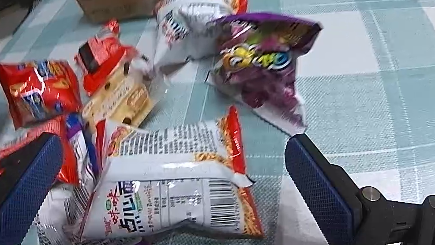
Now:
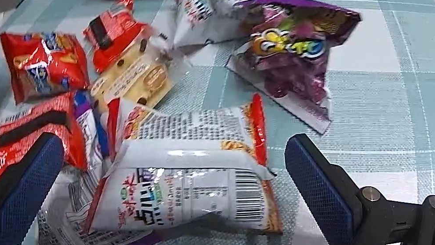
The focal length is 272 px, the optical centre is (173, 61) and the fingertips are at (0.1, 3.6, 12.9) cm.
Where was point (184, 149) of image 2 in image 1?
[160, 162]
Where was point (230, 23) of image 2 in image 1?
[206, 40]
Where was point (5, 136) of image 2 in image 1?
[4, 160]
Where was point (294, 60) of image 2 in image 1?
[263, 72]
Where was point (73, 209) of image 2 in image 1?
[68, 222]
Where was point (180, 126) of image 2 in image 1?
[156, 142]
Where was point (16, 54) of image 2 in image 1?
[11, 82]
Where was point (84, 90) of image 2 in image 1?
[76, 113]
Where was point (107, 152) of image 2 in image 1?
[97, 169]
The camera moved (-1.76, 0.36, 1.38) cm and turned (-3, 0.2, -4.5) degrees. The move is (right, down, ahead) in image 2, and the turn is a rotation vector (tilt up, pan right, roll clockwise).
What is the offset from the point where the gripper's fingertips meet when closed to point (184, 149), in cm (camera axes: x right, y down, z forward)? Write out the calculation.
In image 1: (160, 162)
Lens distortion: small
With the camera's turn undone = (160, 162) rotated by (3, -0.2, 4.5) degrees = (152, 145)
Shift in x = 152 - 184 = -32 px
Pixels from centre = 152 - 173 = -21 px
Depth = (focal length * move right - pixels from centre * move ahead) / shift = (272 * (-1.76) - (-21) * 1.38) / (-32) = (-478.72 - (-28.98)) / (-32) = -449.74 / (-32) = 14.1 cm
Right of the camera = (x - centre x) * depth / focal length = (184 - 173) * 14.1 / 272 = 0.6 cm
Down from the camera = (y - centre y) * depth / focal length = (149 - 61) * 14.1 / 272 = 4.6 cm
From the fingertips = (right, down, depth) - fingertips = (0.6, 4.6, 14.1) - (0.1, 3.6, 12.9) = (0.5, 1.0, 1.2) cm
Between the fingers? maybe
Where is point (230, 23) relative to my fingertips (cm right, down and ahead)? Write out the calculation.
In image 1: (206, 40)
Lens distortion: small
With the camera's turn undone = (206, 40) rotated by (3, -0.2, 4.5) degrees = (207, 28)
Shift in x = 207 - 230 = -23 px
Pixels from centre = 207 - 173 = 34 px
Depth = (focal length * move right - pixels from centre * move ahead) / shift = (272 * (-1.76) - 34 * 1.38) / (-23) = (-478.72 - 46.92) / (-23) = -525.64 / (-23) = 22.9 cm
Right of the camera = (x - centre x) * depth / focal length = (230 - 173) * 22.9 / 272 = 4.8 cm
Down from the camera = (y - centre y) * depth / focal length = (23 - 61) * 22.9 / 272 = -3.2 cm
From the fingertips = (right, down, depth) - fingertips = (4.8, -3.2, 22.9) - (0.1, 3.6, 12.9) = (4.7, -6.8, 10.0) cm
Between the fingers? no
